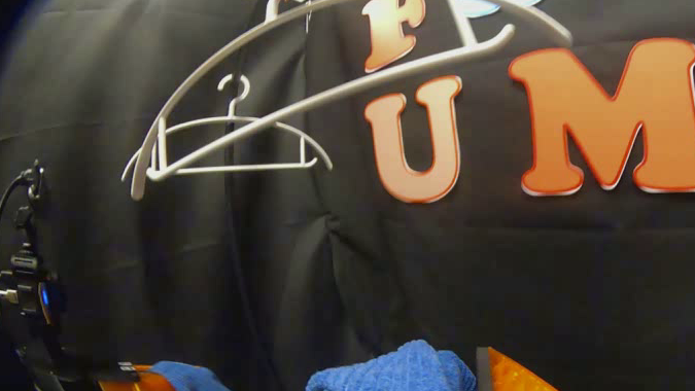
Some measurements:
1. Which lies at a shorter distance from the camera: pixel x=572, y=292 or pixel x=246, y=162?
pixel x=572, y=292
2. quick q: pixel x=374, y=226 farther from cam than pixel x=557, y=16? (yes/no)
yes
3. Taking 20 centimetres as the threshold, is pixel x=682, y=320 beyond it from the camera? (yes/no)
yes
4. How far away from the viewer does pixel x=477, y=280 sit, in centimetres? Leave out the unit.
63
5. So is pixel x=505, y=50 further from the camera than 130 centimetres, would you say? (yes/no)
no
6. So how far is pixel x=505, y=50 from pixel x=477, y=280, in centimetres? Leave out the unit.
55
